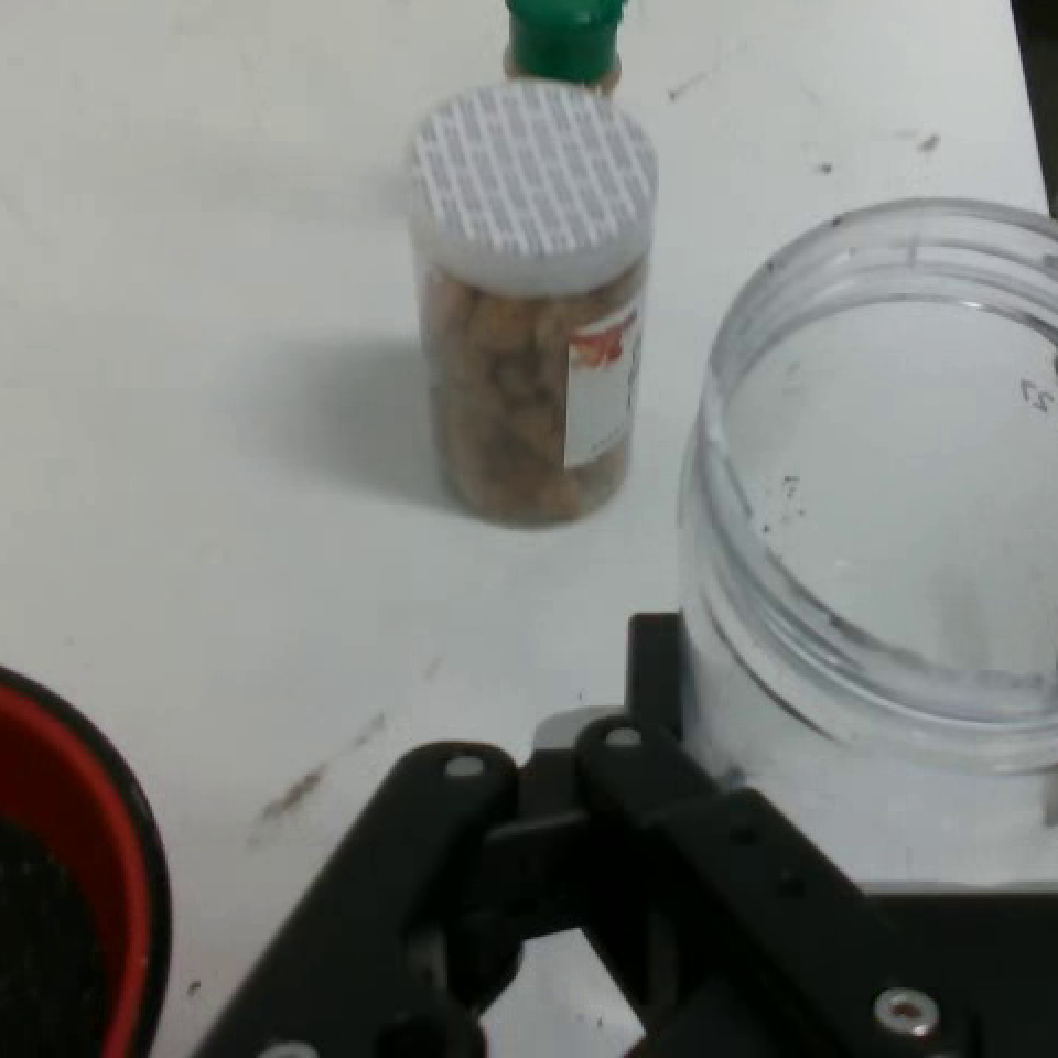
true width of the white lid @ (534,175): 6.0cm
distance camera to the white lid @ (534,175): 33.5cm
